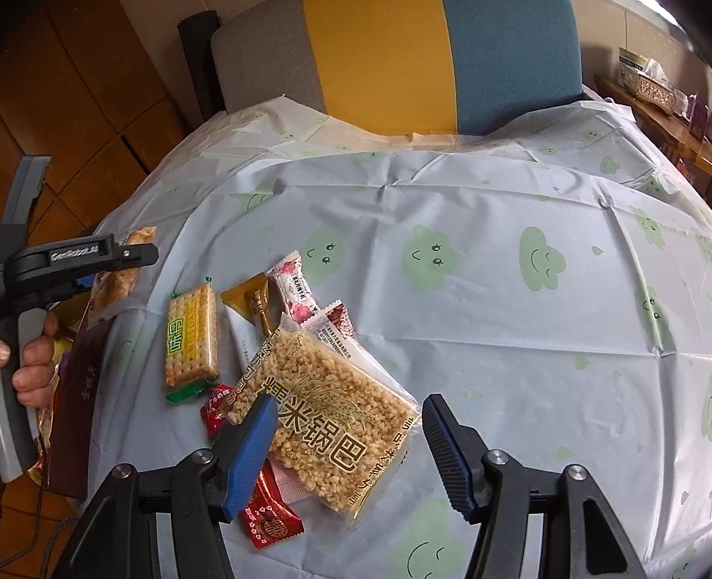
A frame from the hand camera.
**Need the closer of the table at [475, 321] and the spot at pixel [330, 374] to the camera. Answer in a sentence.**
Between the table at [475, 321] and the spot at pixel [330, 374], the one closer to the camera is the spot at pixel [330, 374].

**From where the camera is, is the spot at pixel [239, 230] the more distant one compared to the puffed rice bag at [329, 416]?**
yes

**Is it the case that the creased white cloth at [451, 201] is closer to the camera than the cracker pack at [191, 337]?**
no

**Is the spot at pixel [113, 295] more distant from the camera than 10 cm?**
yes

